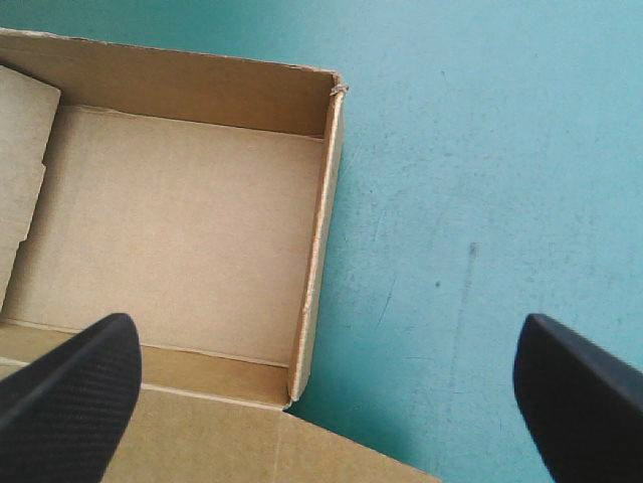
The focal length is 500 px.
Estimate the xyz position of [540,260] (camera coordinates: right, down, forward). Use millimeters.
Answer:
(163, 31, 372)

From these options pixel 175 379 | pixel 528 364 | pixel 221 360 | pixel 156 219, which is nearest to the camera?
pixel 528 364

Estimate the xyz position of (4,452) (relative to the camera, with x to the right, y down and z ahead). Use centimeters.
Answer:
(-4.6, 3.4, 7.3)

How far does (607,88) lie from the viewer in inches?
15.74

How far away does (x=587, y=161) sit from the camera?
0.39 meters

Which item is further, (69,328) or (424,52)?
(424,52)

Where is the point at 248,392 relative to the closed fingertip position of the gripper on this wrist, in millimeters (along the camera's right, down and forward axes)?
(-40, 61, 143)

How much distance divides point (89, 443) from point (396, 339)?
11.30 inches

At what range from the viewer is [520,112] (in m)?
0.40

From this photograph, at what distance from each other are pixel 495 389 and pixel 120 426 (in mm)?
304

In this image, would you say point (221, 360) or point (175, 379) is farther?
point (221, 360)

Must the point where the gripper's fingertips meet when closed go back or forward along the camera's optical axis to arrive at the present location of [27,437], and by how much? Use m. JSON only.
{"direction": "back", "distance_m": 0.043}

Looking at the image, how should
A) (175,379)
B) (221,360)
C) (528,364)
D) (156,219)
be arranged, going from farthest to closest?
(156,219), (221,360), (175,379), (528,364)

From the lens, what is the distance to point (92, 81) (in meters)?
0.35

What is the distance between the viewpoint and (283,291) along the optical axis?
1.228ft

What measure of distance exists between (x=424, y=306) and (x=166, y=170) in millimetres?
228

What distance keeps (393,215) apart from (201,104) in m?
0.17

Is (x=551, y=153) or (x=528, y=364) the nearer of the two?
(x=528, y=364)

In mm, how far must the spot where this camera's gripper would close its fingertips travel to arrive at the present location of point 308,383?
253

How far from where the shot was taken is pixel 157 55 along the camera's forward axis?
0.966 feet

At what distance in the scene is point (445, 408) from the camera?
0.35 meters

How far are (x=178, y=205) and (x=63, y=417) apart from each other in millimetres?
312

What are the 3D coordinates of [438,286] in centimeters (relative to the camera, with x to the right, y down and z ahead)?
(8.8, 5.1, 37.1)

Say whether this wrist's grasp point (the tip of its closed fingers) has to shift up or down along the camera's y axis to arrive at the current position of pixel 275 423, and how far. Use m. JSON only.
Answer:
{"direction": "down", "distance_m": 0.066}

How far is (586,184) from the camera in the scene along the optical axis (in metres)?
0.38

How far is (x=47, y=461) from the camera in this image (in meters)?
0.09

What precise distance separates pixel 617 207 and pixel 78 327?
1.355ft
